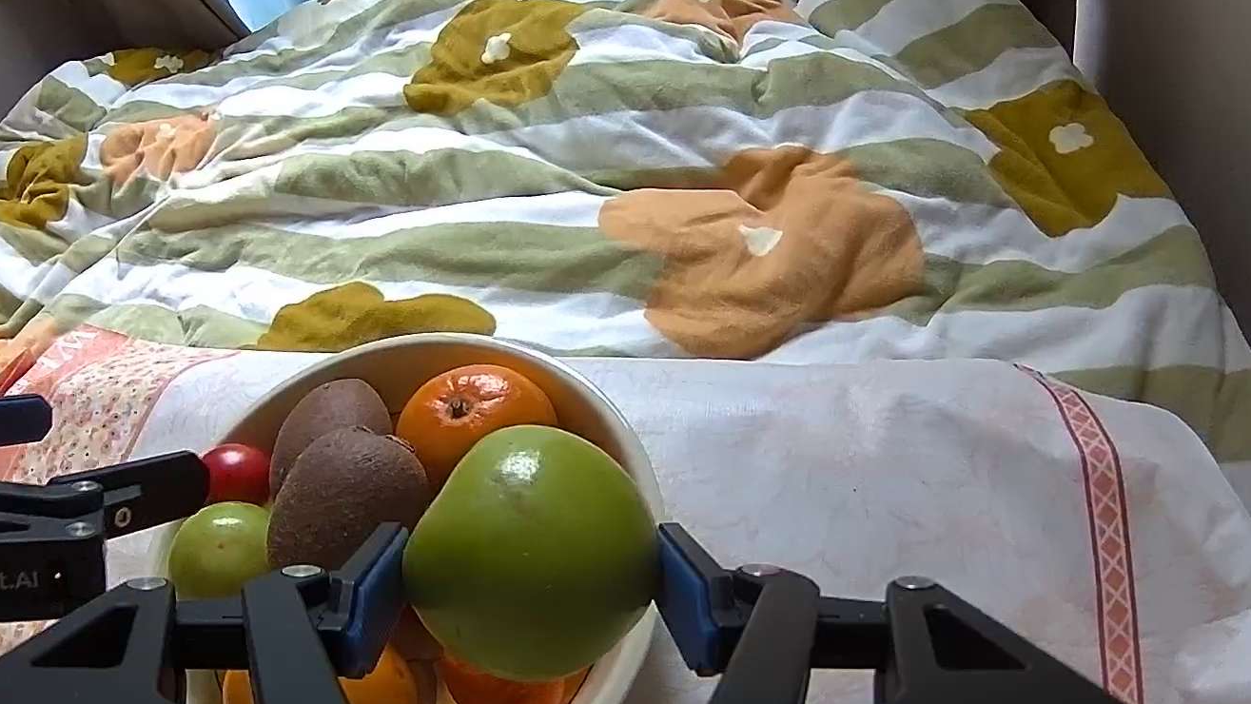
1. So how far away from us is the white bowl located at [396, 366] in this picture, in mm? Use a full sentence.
Looking through the camera, the white bowl located at [396, 366] is about 293 mm away.
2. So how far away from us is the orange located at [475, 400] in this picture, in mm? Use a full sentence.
Looking through the camera, the orange located at [475, 400] is about 243 mm away.
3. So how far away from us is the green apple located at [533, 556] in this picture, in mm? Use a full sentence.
Looking through the camera, the green apple located at [533, 556] is about 115 mm away.
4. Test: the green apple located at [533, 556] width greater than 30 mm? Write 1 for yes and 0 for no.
1
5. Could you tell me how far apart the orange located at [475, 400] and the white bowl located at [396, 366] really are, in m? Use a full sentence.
A string stretched from the orange located at [475, 400] to the white bowl located at [396, 366] would measure 0.06 m.
